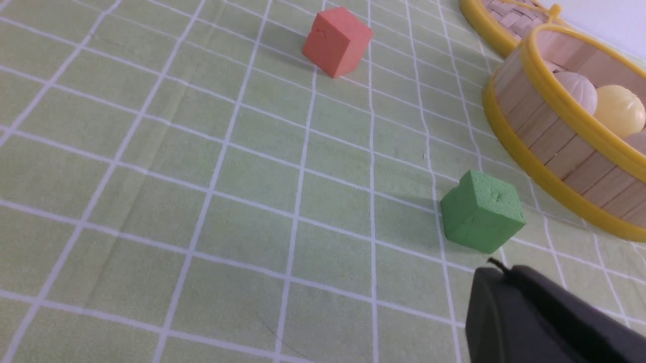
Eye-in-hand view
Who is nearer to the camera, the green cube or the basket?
the green cube
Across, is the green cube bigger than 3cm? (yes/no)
yes
